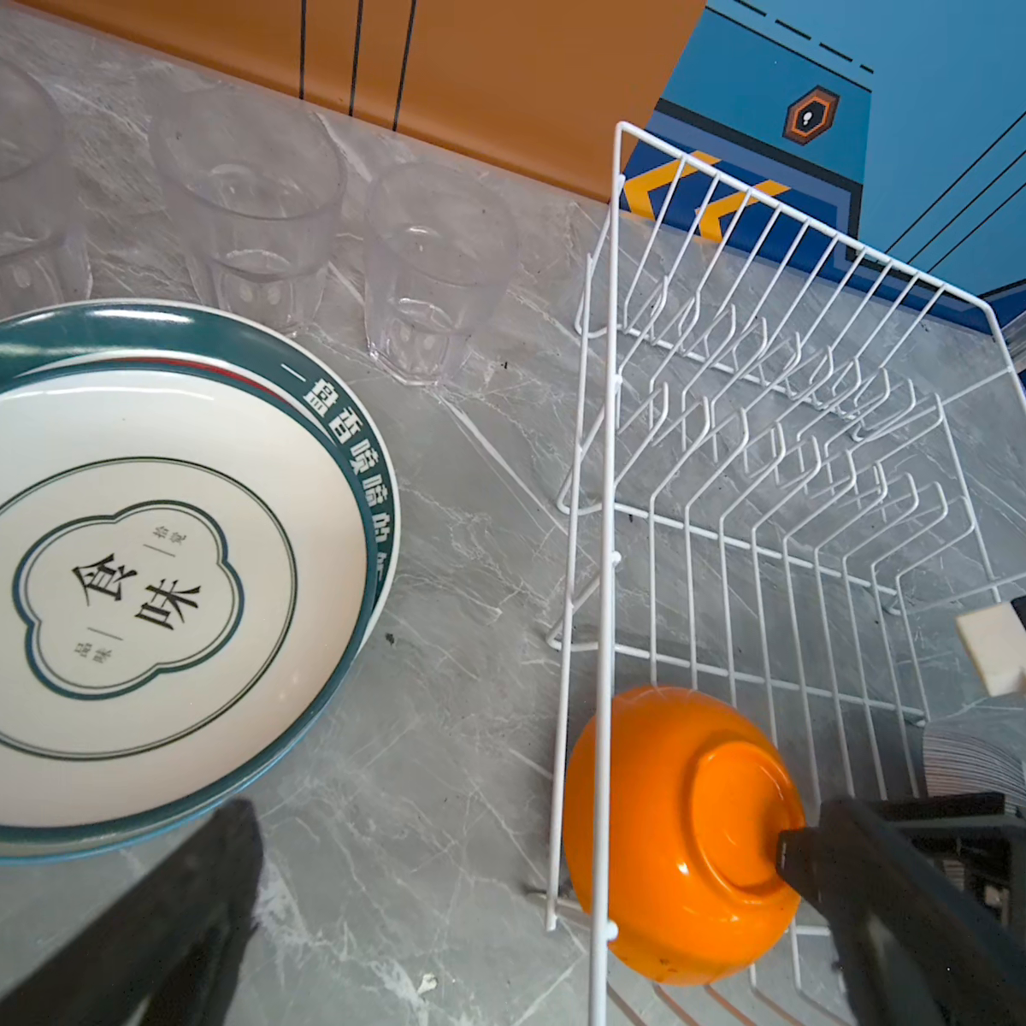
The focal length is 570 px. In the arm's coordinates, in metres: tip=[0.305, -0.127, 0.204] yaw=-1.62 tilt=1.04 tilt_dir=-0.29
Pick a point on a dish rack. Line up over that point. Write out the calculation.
Dish rack: pixel (761, 532)
Spot straight below the gripper: (369, 853)
Offset right in the picture ≈ 0.250 m
Offset up in the picture ≈ 0.189 m
Picture right, in the arm's axes = (cos(yaw), sin(yaw)) = (cos(-1.62), sin(-1.62)) = (-0.049, -0.999)
Picture up, in the arm's axes = (-sin(yaw), cos(yaw)) = (0.999, -0.049)
Move = offset right * picture right + offset up * picture up = 0.250 * (-0.049, -0.999) + 0.189 * (0.999, -0.049) = (0.177, -0.259) m
Target = tip + move = (0.305, -0.127) + (0.177, -0.259) = (0.482, -0.386) m
Length of the move = sqrt(0.177^2 + (-0.259)^2) = 0.314 m
Lined up before moving (within 0.02 m)? 0.314 >= 0.02, so no
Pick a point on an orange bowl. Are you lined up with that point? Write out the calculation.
Orange bowl: pixel (704, 796)
Spot straight below the gripper: (369, 853)
Offset right in the picture ≈ 0.116 m
Offset up in the picture ≈ 0.017 m
Picture right, in the arm's axes = (cos(yaw), sin(yaw)) = (cos(-1.62), sin(-1.62)) = (-0.049, -0.999)
Picture up, in the arm's axes = (-sin(yaw), cos(yaw)) = (0.999, -0.049)
Move = offset right * picture right + offset up * picture up = 0.116 * (-0.049, -0.999) + 0.017 * (0.999, -0.049) = (0.011, -0.117) m
Target = tip + move = (0.305, -0.127) + (0.011, -0.117) = (0.316, -0.244) m
Length of the move = sqrt(0.011^2 + (-0.117)^2) = 0.118 m
Lined up (within 0.02 m)? 0.118 >= 0.02, so no
